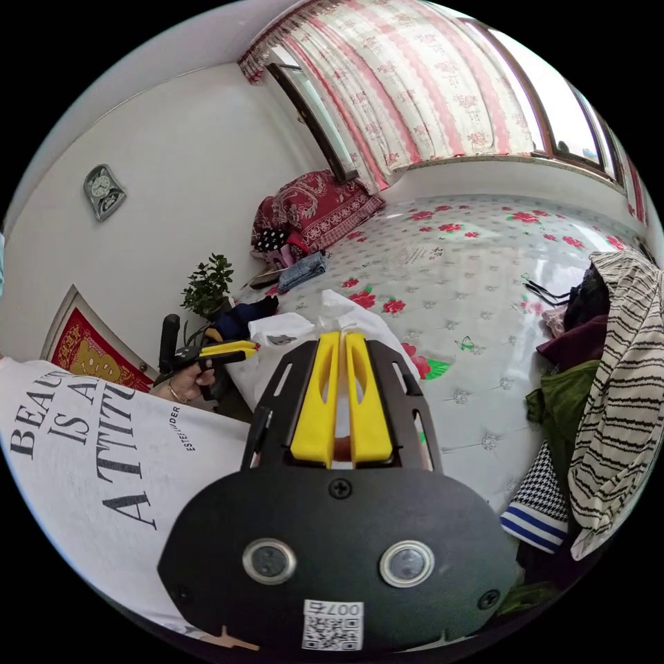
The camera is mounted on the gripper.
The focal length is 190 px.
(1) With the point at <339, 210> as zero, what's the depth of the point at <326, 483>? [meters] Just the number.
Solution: -1.73
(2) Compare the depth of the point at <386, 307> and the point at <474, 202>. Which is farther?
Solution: point at <474, 202>
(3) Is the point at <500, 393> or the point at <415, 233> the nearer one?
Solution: point at <500, 393>
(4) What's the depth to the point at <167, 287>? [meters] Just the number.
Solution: 1.50
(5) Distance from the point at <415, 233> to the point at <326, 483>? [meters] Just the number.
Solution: 1.58
